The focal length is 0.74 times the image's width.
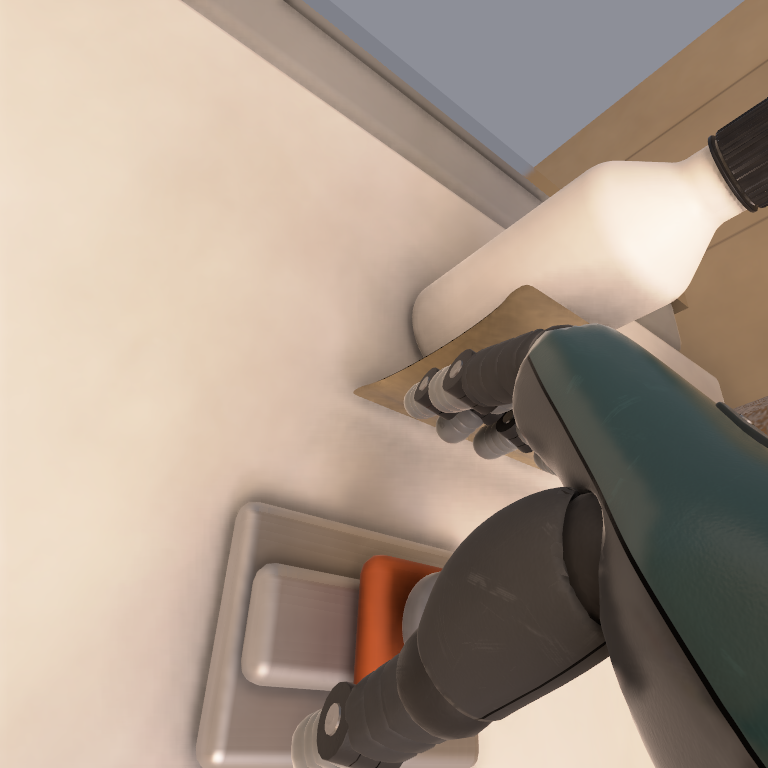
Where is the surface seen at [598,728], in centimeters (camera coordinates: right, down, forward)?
(13.0, 20.9, 34.9)

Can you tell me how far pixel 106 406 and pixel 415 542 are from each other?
16.2 centimetres

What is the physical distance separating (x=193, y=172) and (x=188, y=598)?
0.220 metres

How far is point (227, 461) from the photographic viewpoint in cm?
26.2

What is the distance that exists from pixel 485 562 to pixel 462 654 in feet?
0.058

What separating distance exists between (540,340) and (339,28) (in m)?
0.461

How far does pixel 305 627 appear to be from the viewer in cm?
22.2

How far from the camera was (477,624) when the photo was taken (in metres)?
0.099

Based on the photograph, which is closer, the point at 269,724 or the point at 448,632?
the point at 448,632

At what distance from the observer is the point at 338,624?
0.231m

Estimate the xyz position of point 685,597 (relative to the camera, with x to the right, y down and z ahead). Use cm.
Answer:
(3.7, 2.6, 7.1)

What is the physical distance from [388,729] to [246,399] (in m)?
0.186

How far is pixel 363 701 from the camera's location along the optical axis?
0.422ft

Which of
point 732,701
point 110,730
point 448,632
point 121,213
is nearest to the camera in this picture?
point 732,701

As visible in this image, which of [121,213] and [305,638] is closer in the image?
[305,638]

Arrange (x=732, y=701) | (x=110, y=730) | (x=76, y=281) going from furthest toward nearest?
(x=76, y=281), (x=110, y=730), (x=732, y=701)

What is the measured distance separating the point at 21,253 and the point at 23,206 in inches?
0.94

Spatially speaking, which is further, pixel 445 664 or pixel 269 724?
pixel 269 724

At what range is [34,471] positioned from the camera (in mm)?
213

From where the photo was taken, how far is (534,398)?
0.123 meters

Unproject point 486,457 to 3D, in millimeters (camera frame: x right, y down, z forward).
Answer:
(41, 29, 229)

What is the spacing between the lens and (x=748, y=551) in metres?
0.069

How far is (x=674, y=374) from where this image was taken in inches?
4.43
